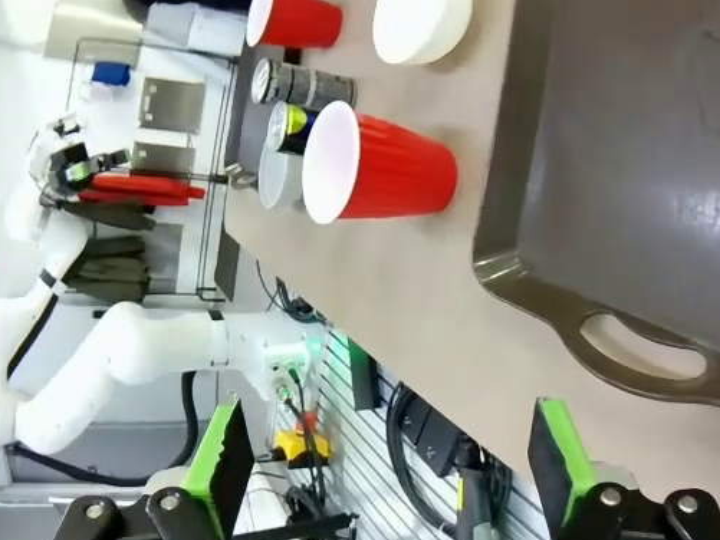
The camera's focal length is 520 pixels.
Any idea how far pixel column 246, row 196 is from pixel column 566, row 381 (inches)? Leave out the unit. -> 30.1
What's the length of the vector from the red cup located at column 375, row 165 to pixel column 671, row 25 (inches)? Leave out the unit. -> 9.1
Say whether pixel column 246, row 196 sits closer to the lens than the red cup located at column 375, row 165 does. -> No
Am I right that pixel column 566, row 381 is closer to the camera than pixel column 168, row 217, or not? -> Yes
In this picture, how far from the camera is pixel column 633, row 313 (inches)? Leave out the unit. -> 10.9
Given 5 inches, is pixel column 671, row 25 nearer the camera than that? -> No
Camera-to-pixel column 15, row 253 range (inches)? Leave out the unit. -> 149.8
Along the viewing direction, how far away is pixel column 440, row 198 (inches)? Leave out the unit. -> 17.0
